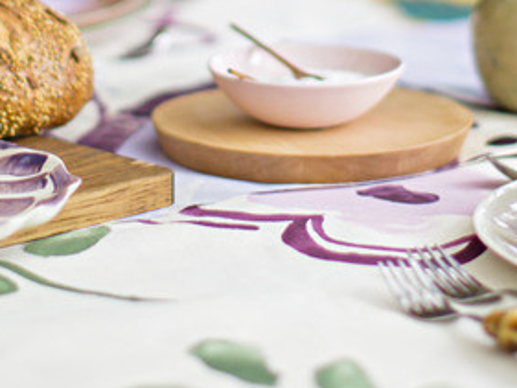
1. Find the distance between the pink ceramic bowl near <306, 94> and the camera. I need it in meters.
1.406
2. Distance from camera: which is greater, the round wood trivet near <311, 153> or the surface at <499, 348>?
round wood trivet near <311, 153>
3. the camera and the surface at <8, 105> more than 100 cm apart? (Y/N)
Y.
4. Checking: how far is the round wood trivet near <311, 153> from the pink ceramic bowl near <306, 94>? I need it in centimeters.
5.0
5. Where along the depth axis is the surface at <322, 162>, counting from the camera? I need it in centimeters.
136.4
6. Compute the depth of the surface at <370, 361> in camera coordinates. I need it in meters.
1.086
